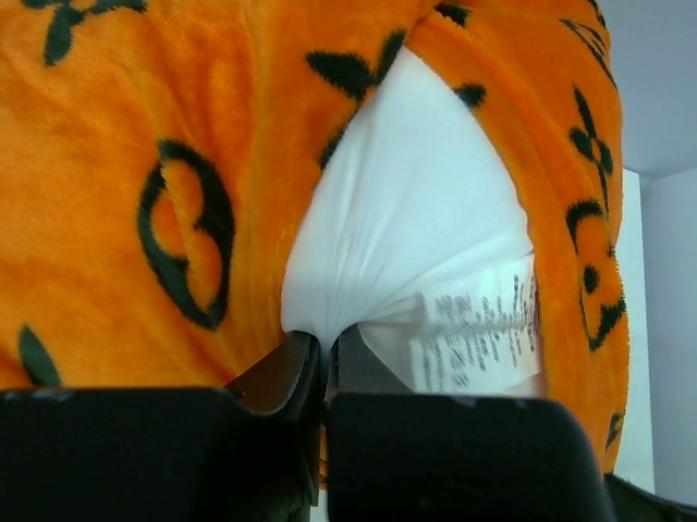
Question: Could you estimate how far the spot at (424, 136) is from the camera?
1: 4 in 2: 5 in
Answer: 2

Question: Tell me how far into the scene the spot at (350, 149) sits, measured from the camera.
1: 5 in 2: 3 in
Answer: 1

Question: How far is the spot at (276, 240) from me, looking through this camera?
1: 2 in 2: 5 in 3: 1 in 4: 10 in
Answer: 2

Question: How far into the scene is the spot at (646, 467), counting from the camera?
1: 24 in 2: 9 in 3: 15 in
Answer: 1

